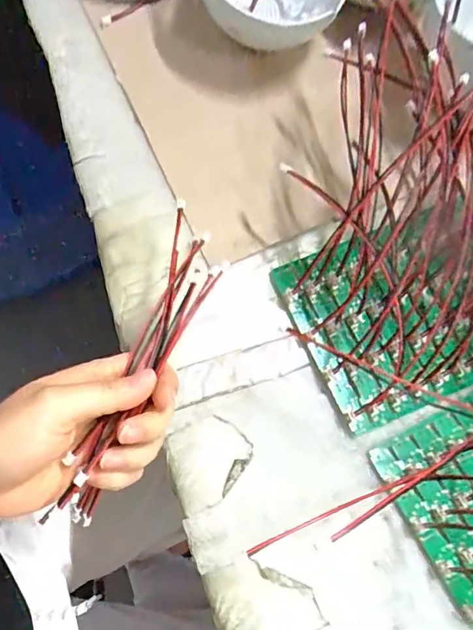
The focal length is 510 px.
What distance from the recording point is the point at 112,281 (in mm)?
349

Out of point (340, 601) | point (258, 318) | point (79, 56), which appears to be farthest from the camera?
point (79, 56)

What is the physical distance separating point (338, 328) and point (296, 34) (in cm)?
21.2

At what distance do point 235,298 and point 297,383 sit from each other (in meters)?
0.070

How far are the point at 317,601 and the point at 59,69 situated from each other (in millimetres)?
404

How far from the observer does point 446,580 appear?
31.1cm

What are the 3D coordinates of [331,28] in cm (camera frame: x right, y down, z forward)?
(6.2, -19.4, 41.8)

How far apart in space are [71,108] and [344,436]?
298mm

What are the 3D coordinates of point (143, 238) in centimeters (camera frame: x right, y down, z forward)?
(-6.5, -5.0, 36.0)

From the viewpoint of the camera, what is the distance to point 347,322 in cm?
35.6

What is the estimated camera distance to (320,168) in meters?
0.436

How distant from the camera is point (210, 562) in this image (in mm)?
295

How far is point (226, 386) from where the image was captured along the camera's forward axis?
1.089 ft

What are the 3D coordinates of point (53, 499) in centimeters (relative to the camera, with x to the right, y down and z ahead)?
(-10.4, 10.5, 26.7)

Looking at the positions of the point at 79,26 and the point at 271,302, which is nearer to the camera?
the point at 271,302

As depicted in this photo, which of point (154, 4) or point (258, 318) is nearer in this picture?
point (258, 318)

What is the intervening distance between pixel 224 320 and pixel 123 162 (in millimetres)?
135

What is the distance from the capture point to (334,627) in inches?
11.38

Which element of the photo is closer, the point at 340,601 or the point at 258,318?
the point at 340,601

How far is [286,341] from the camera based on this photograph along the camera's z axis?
0.353 metres

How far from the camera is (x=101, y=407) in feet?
0.826

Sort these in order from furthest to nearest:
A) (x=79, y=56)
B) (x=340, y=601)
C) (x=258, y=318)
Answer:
1. (x=79, y=56)
2. (x=258, y=318)
3. (x=340, y=601)

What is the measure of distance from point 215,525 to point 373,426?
0.396 feet
